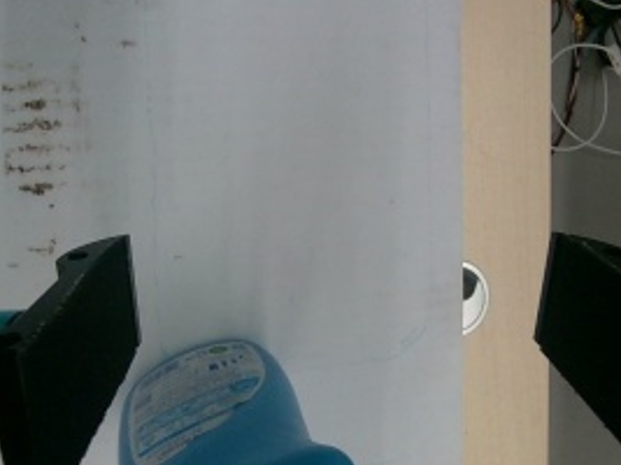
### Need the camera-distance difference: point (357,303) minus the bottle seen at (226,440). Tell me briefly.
The gap is 0.146 metres.

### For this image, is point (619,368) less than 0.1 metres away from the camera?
Yes

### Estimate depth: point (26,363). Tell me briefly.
Estimated at 0.063 metres.

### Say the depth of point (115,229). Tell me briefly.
Estimated at 0.283 metres.

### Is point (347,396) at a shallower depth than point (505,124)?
Yes

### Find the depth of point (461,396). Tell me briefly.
It's 0.365 metres away.

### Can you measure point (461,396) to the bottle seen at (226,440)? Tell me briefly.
roughly 0.228 metres

